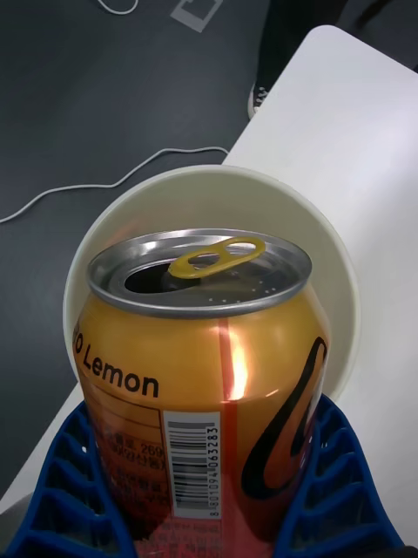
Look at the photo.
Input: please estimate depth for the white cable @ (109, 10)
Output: 145.7 centimetres.
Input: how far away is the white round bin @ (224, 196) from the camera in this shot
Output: 27.8 centimetres.
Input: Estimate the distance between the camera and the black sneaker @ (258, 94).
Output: 138.4 centimetres.
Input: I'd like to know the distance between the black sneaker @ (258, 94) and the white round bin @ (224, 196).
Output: 131.7 centimetres.
